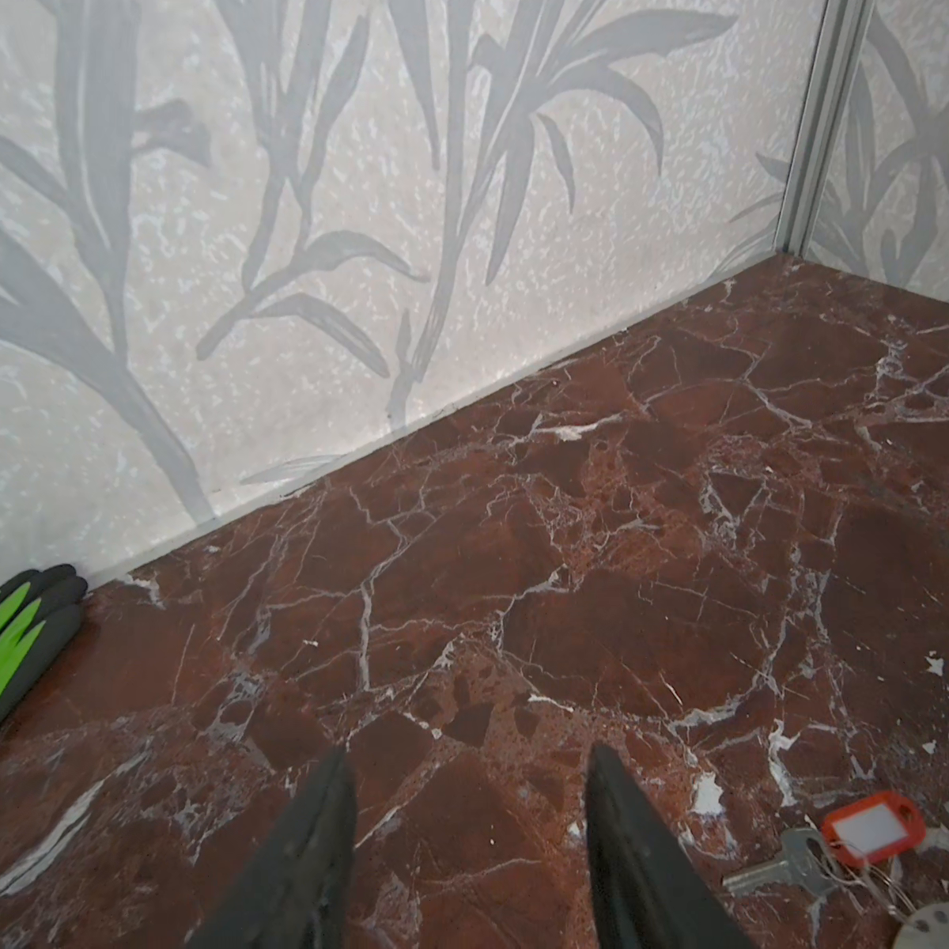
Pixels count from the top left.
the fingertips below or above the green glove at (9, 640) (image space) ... below
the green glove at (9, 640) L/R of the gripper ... left
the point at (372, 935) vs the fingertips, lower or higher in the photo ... lower
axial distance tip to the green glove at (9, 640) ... 9 inches
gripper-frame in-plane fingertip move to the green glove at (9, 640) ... left 13 inches, down 7 inches
